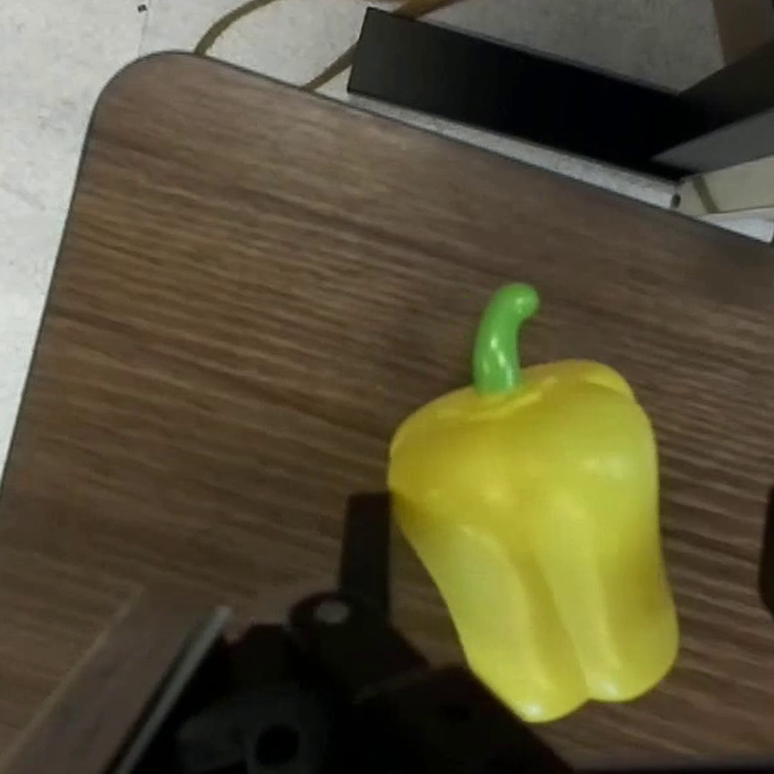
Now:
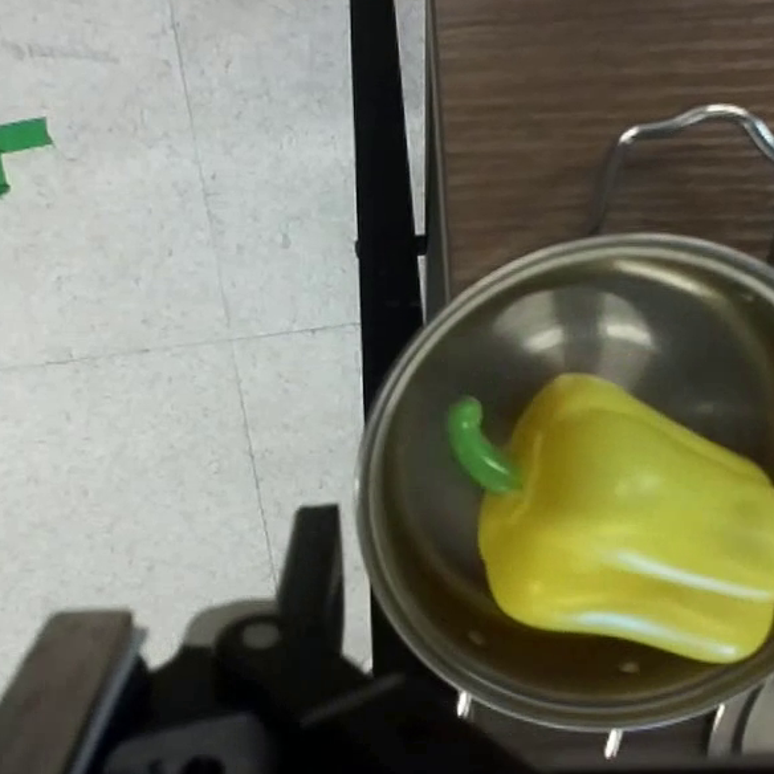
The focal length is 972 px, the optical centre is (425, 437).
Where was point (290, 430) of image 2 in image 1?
hidden
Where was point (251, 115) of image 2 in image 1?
hidden
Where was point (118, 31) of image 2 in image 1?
[56, 182]
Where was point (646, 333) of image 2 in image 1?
out of view
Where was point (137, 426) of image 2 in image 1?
out of view
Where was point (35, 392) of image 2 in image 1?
out of view
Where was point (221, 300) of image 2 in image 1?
hidden
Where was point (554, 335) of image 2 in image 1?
out of view
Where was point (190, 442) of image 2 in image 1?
out of view
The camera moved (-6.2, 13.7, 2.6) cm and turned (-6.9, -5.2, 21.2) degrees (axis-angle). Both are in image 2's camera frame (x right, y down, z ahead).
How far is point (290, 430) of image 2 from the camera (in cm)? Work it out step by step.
Same point in image 1: hidden, so can't triangulate
Estimated depth ≈ 90.1 cm
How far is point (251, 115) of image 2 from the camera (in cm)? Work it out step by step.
Same point in image 1: hidden, so can't triangulate
Estimated depth ≈ 82.5 cm
